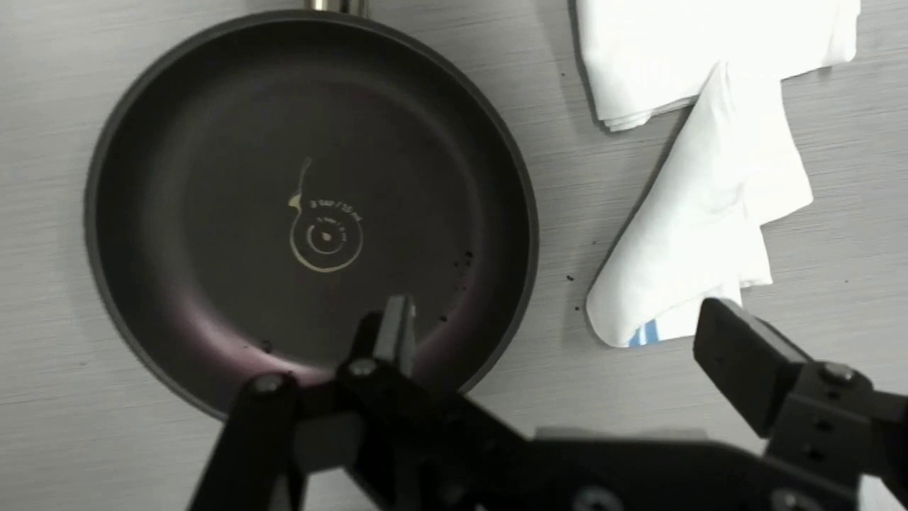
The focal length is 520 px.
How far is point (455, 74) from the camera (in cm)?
33.5
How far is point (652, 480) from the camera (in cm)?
8.7
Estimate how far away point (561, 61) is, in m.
0.387
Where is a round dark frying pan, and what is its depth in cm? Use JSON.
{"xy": [310, 189], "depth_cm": 41.3}
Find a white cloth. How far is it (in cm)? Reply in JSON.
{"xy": [689, 254], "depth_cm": 38.8}
